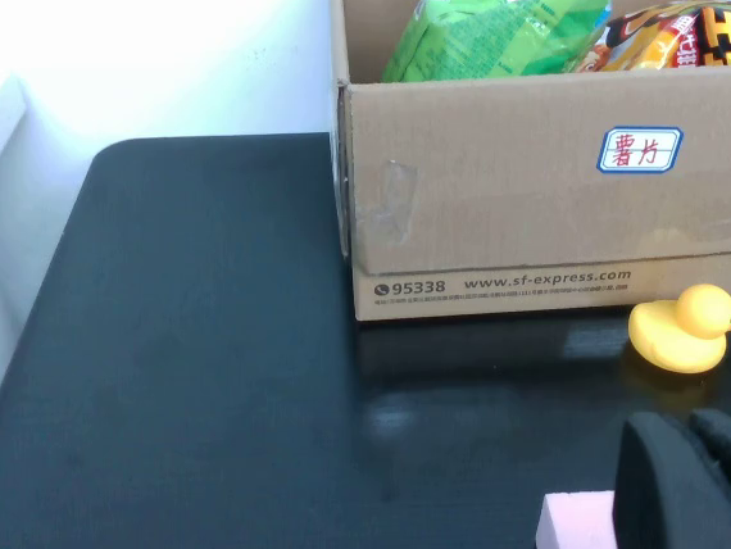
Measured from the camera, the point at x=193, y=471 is 37.2 cm away.
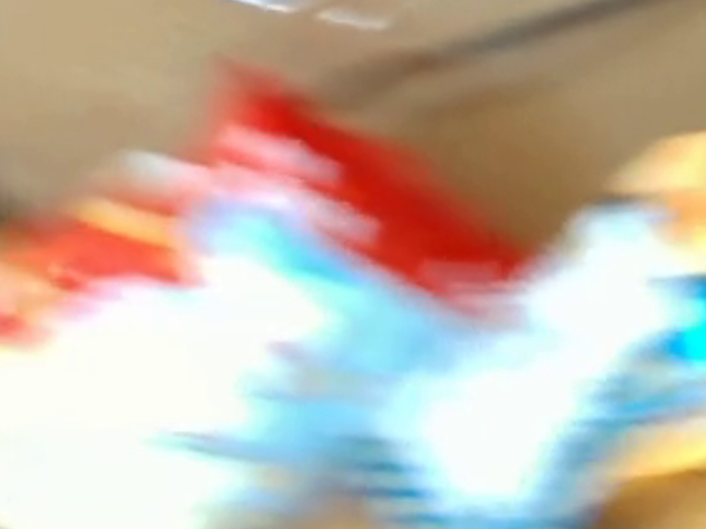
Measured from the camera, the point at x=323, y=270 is 41.8 cm away.
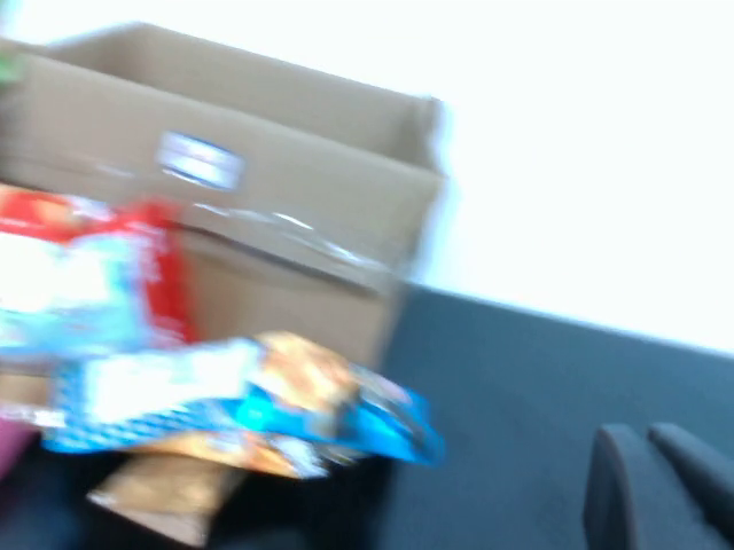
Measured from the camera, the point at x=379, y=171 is 41.8 cm away.
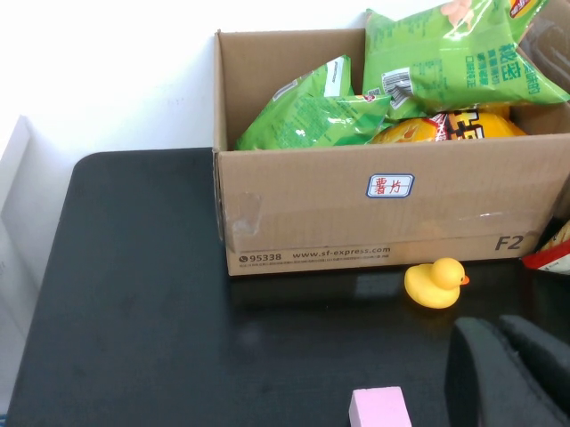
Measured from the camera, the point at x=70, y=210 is 58.8 cm away.
